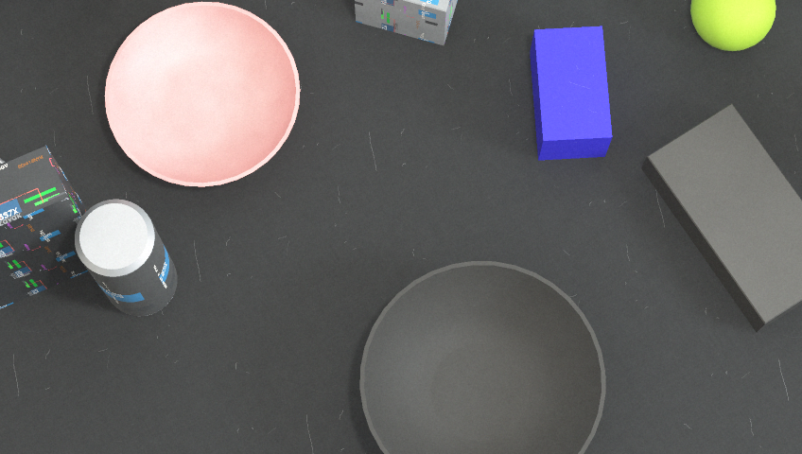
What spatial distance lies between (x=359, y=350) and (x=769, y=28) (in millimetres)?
384

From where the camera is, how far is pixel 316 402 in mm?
1295

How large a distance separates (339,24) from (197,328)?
10.11 inches

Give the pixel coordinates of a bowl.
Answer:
(202,94)

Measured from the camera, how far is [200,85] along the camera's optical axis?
135.2cm

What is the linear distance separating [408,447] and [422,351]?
0.07 meters

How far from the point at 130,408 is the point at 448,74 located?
0.34 metres

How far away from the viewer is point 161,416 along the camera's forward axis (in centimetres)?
129.3

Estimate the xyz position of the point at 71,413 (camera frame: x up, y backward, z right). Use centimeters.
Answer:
(-13.4, -129.3, -23.7)

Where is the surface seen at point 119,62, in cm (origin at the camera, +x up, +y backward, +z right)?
(12.1, -133.3, -20.8)

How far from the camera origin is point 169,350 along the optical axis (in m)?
1.30

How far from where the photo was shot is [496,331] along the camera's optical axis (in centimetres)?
130.3

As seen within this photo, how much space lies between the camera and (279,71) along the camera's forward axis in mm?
1342

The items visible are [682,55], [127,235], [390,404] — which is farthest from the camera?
[682,55]

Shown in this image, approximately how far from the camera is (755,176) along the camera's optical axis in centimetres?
130.5

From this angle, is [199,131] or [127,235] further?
[199,131]

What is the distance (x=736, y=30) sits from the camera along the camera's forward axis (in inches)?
51.86

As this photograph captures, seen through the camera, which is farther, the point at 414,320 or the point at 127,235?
the point at 414,320
